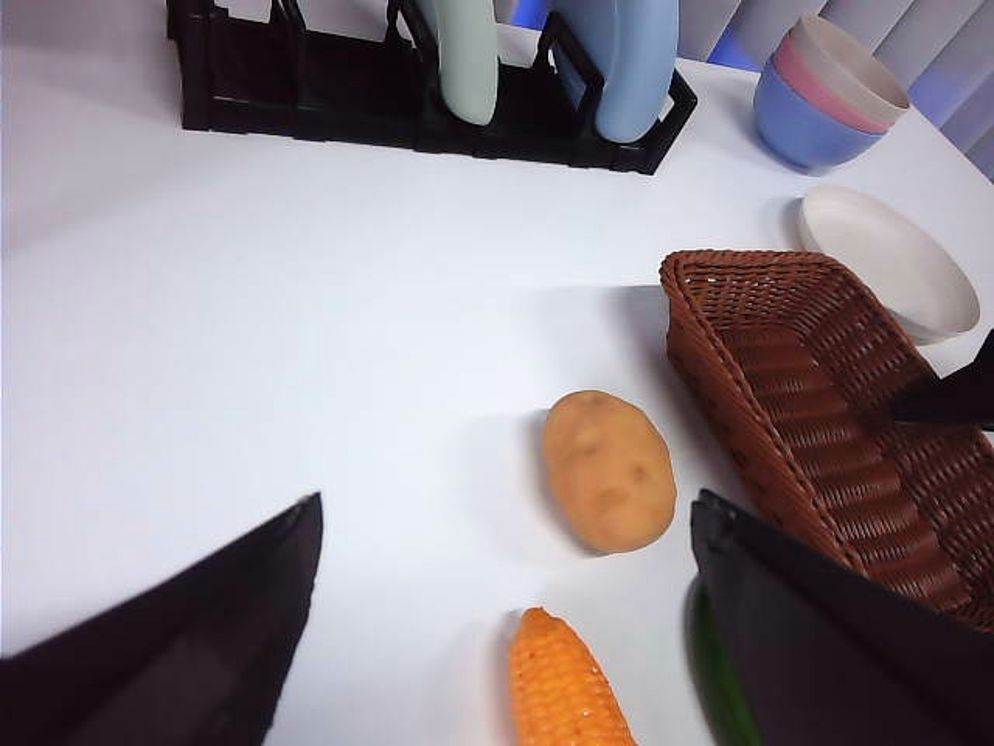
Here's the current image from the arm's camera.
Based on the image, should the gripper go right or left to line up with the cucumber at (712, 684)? right
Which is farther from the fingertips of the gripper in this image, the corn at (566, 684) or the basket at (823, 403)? basket
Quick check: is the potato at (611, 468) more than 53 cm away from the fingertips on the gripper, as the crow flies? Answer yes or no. no
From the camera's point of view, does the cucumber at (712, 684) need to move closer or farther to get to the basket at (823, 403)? farther
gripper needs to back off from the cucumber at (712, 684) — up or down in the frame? up
